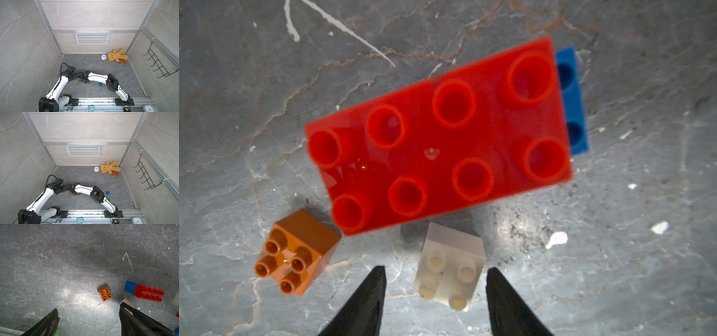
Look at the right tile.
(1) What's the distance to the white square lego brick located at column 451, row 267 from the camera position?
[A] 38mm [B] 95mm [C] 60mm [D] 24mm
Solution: [B] 95mm
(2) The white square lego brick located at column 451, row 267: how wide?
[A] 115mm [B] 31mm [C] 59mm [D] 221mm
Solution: [B] 31mm
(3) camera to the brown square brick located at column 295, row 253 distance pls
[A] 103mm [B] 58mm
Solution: [A] 103mm
